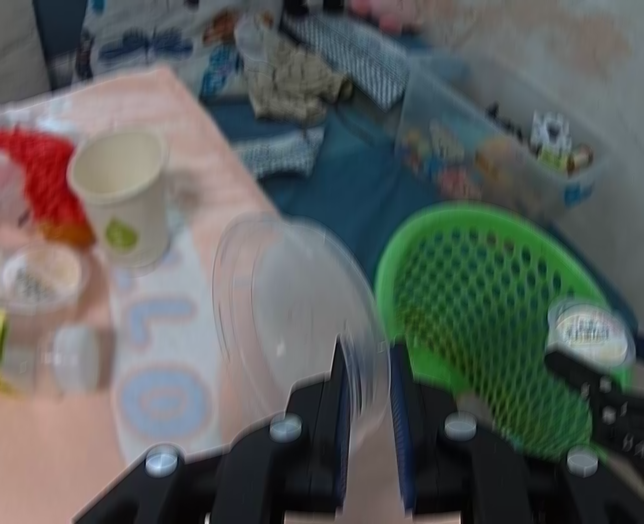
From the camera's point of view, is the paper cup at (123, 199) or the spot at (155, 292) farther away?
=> spot at (155, 292)
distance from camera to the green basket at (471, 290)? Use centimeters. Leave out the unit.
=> 44.3
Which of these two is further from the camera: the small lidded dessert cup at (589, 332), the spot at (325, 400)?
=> small lidded dessert cup at (589, 332)
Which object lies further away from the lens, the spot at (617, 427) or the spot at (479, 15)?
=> spot at (479, 15)
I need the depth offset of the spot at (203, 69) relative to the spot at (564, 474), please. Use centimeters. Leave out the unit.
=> 87.3
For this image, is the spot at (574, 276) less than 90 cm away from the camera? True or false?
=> True
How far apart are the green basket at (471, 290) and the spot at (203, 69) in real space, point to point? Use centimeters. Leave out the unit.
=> 87.3
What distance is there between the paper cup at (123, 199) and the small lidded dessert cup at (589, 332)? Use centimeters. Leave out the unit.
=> 30.8
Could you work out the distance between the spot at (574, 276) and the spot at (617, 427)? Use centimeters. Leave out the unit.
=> 26.8
